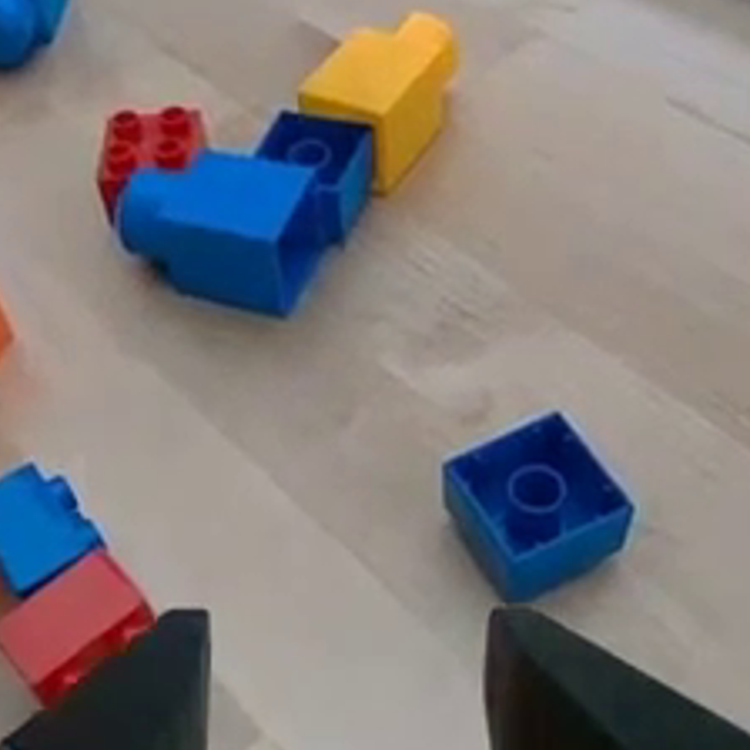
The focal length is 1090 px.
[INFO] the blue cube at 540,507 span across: 4 cm
